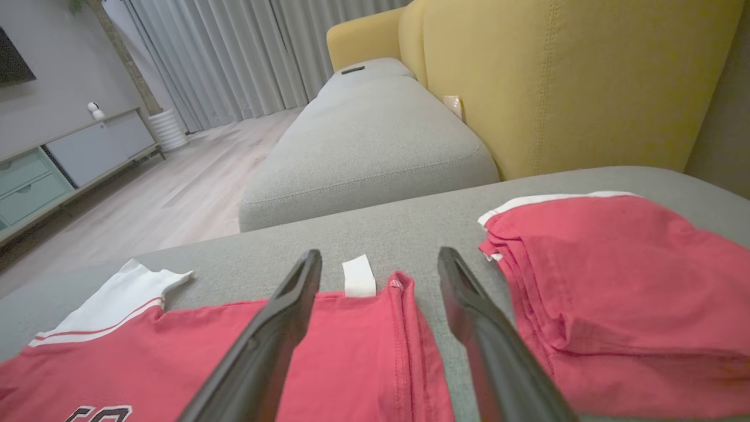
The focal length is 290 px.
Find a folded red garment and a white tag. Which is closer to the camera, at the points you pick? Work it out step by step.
Folded red garment: pixel (615, 282), depth: about 16.9 cm
White tag: pixel (358, 275), depth: about 26.2 cm
Compare the depths: 16.9 < 26.2
Closer: folded red garment
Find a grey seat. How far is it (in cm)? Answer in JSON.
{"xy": [364, 146], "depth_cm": 63.0}
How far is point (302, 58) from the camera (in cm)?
320.8
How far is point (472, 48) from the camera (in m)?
0.655
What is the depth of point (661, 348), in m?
0.143
